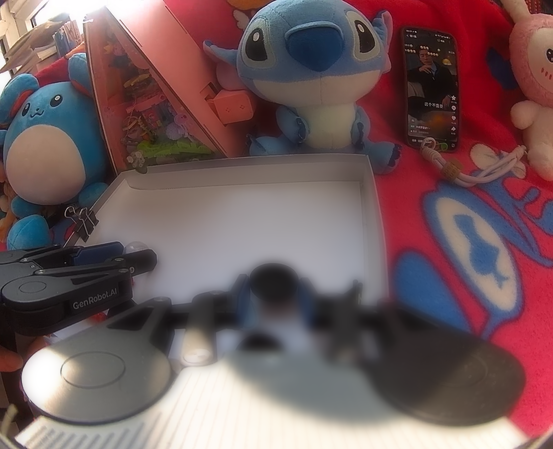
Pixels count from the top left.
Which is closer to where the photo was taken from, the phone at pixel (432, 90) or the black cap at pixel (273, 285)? black cap
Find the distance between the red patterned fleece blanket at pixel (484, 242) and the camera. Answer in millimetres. 163
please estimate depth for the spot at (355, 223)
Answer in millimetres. 205
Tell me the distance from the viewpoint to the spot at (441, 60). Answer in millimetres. 221
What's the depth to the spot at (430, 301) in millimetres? 149
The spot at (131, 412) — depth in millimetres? 34
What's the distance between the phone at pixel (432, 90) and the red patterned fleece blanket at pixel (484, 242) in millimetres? 195
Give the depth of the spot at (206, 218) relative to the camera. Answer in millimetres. 243
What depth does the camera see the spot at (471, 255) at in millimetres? 161
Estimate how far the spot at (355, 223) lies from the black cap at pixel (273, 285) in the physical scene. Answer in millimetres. 90
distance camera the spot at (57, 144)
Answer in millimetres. 223
